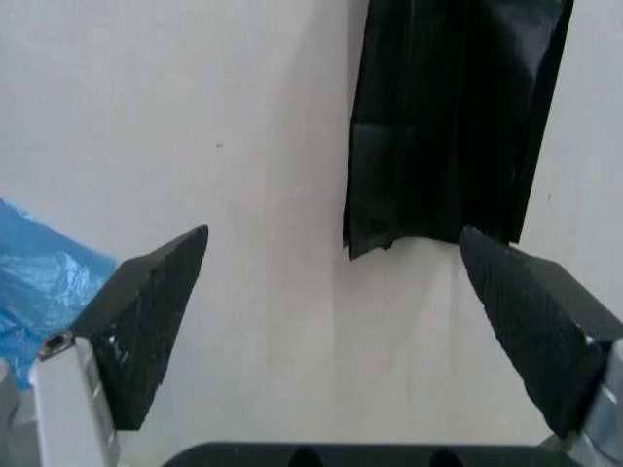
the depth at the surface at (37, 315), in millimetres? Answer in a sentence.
Seen from the camera, the surface at (37, 315) lies at a depth of 337 millimetres.
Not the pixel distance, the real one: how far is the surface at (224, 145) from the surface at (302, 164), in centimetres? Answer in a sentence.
The distance separating the surface at (224, 145) and the surface at (302, 164) is roughly 10.5 centimetres.
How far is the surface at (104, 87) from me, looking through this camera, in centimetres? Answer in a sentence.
The camera sees the surface at (104, 87) at a depth of 38.2 centimetres.
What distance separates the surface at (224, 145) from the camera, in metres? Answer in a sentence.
The estimated depth of the surface at (224, 145) from the camera is 0.411 metres.
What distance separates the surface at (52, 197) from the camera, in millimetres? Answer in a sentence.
The camera sees the surface at (52, 197) at a depth of 399 millimetres.
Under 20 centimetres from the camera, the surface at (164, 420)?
nope
